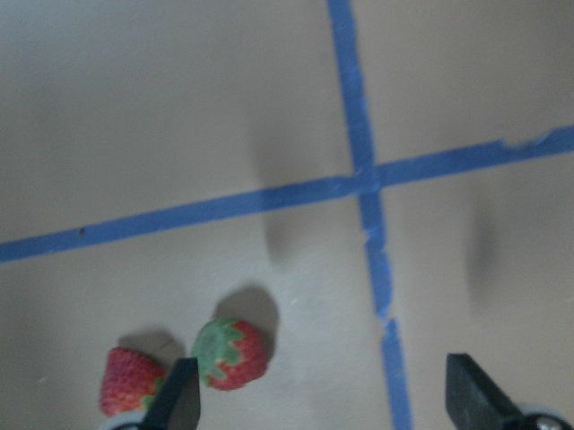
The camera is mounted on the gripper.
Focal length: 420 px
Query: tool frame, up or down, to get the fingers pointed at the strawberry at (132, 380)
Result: down
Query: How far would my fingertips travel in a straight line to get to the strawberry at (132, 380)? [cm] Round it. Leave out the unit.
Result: 9
